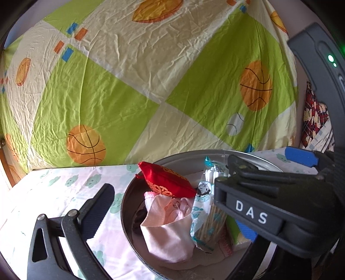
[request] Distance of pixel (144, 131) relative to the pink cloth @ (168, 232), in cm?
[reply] 28.4 centimetres.
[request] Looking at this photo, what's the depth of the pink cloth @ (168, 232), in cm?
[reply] 10.3 centimetres.
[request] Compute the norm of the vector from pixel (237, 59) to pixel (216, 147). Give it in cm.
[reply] 27.7 centimetres.
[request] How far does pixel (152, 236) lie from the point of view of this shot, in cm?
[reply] 9.9 centimetres.
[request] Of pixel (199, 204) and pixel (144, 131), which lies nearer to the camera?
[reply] Pixel (199, 204).
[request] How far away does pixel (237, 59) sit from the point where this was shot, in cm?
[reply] 28.0 centimetres.
